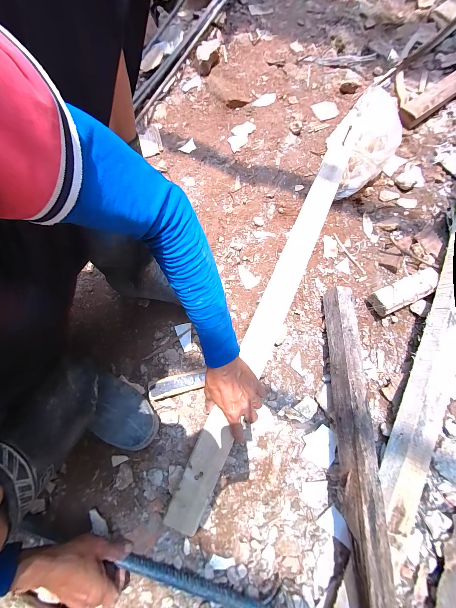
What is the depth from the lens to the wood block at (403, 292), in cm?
52.9
